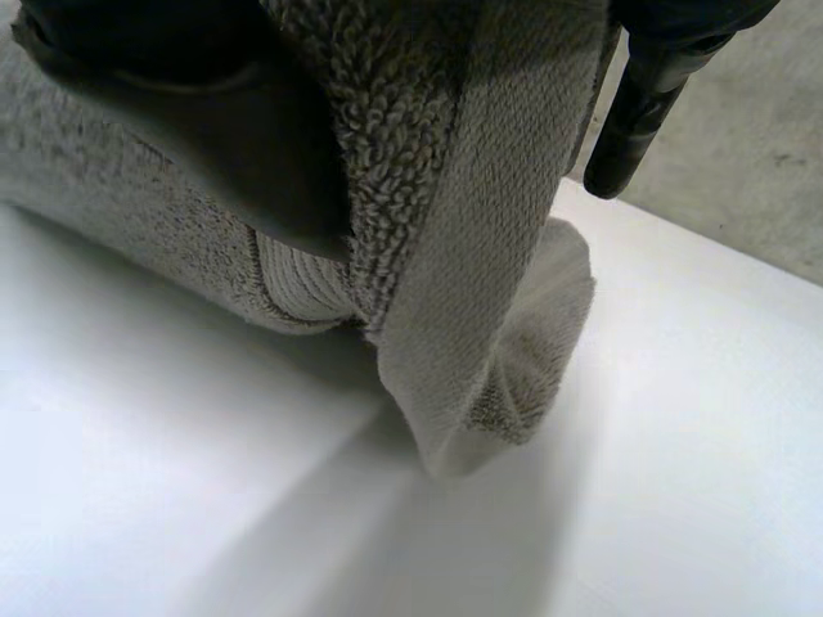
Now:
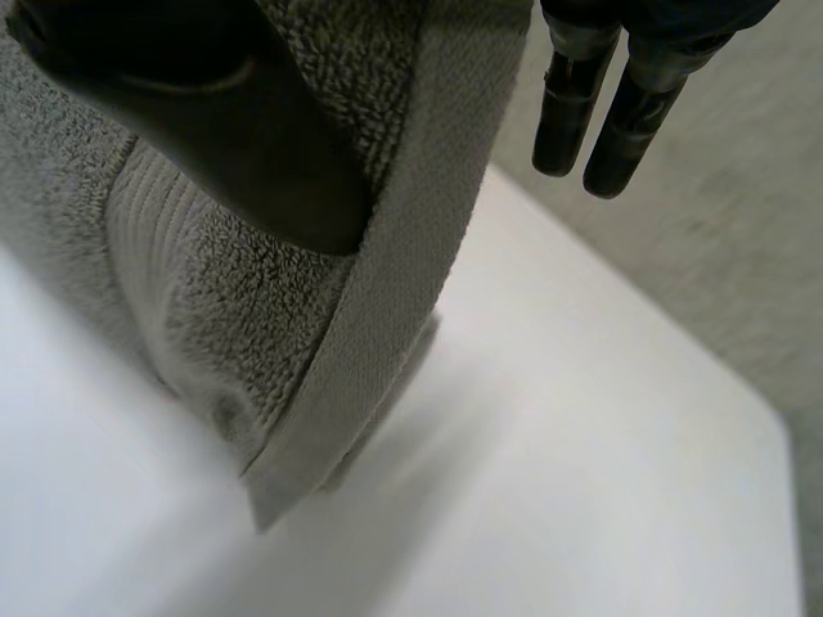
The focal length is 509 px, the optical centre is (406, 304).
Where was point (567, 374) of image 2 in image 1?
[714, 343]
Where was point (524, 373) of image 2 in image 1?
[668, 351]
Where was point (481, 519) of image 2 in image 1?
[711, 535]
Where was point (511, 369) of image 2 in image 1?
[652, 349]
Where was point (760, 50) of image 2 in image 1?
out of view
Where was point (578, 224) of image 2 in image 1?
[641, 196]
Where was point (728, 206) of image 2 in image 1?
[814, 126]
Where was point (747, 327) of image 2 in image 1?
out of view
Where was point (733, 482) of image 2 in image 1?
out of view
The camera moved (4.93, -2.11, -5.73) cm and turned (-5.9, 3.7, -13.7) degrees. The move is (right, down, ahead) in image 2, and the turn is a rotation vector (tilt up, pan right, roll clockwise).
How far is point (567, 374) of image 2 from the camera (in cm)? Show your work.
Match in image 1: (714, 343)
Lens distortion: small
Without the rotation = (714, 343) rotated by (5.9, -3.7, 13.7) degrees = (657, 355)
Shift in x = 657 - 567 = 90 px
Pixels from centre = 657 - 406 = 251 px
Depth = (focal length · move right - pixels from centre · move ahead) / shift = (509 · 4.93 - 251 · (-5.73)) / 90 = (2509.37 - (-1438.23)) / 90 = 3947.6 / 90 = 43.9 cm
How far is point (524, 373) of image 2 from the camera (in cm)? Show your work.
Match in image 1: (668, 351)
Lens distortion: small
Without the rotation = (668, 351) rotated by (5.9, -3.7, 13.7) degrees = (614, 353)
Shift in x = 614 - 524 = 90 px
Pixels from centre = 614 - 406 = 208 px
Depth = (focal length · move right - pixels from centre · move ahead) / shift = (509 · 4.93 - 208 · (-5.73)) / 90 = (2509.37 - (-1191.84)) / 90 = 3701.21 / 90 = 41.1 cm
